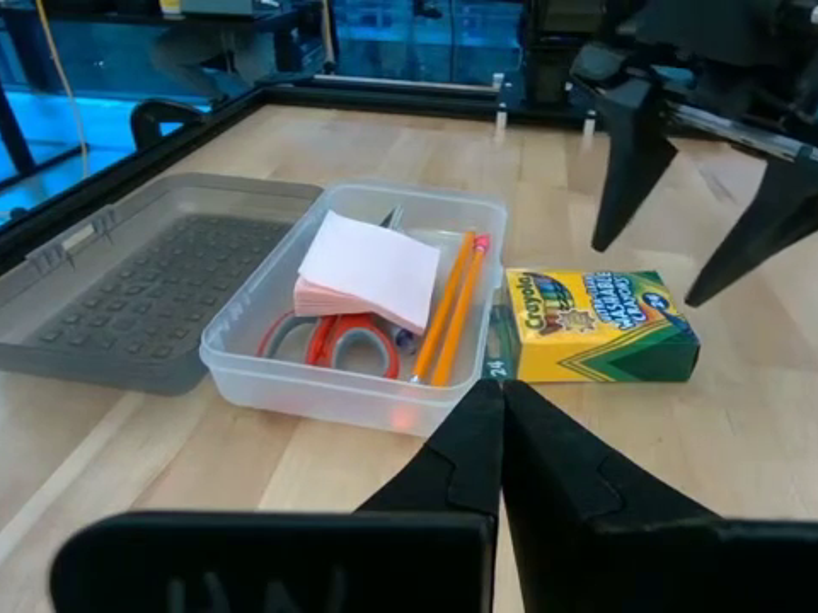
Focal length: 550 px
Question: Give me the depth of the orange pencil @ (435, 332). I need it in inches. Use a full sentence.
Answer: The orange pencil @ (435, 332) sits 12.3 inches from the camera.

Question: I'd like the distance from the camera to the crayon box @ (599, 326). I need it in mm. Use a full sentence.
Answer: The distance between the lens and the crayon box @ (599, 326) is 302 millimetres.

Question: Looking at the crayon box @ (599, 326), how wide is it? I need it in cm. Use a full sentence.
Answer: To fit around the crayon box @ (599, 326), the fingers should spread 10.0 centimetres.

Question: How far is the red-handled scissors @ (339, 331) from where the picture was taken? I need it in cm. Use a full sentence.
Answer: Measured from the camera, the red-handled scissors @ (339, 331) is 30.3 centimetres away.

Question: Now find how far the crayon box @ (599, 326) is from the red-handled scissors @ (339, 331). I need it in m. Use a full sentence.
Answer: As the crow flies, the red-handled scissors @ (339, 331) to the crayon box @ (599, 326) is 0.142 metres.

